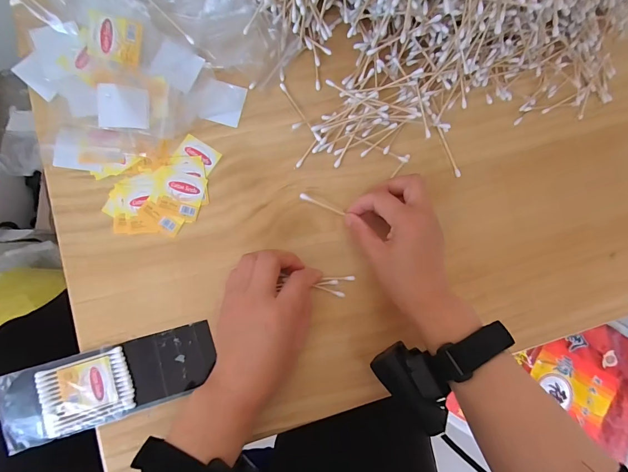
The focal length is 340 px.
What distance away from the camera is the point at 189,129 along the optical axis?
33.3 centimetres

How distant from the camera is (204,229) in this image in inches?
12.77

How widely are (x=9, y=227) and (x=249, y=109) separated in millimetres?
700

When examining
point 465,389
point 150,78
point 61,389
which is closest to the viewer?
point 465,389

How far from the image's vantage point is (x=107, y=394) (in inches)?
11.66

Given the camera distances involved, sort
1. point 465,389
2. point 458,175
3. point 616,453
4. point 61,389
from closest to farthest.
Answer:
point 465,389
point 61,389
point 458,175
point 616,453

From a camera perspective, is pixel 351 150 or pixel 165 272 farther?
pixel 351 150

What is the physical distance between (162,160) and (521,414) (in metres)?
0.360

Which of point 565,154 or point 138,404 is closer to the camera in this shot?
point 138,404

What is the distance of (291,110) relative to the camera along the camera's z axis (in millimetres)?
349

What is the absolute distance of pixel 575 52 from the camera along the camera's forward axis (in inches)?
15.48

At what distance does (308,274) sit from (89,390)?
0.217m

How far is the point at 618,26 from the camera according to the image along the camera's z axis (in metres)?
0.408

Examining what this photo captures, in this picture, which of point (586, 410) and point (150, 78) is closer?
point (150, 78)

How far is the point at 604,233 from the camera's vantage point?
1.259 ft

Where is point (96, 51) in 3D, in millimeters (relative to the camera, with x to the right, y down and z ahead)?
(-202, -172, 316)

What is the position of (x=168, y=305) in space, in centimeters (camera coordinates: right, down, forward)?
(-13.5, 6.4, 31.3)

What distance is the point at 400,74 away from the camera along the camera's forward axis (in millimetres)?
354

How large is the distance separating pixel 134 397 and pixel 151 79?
0.294 meters

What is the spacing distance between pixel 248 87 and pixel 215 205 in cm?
12.7

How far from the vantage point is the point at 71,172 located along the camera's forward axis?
31.9 centimetres

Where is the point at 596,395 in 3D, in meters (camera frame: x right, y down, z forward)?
(0.756, 0.426, 0.906)

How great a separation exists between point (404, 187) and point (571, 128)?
235mm
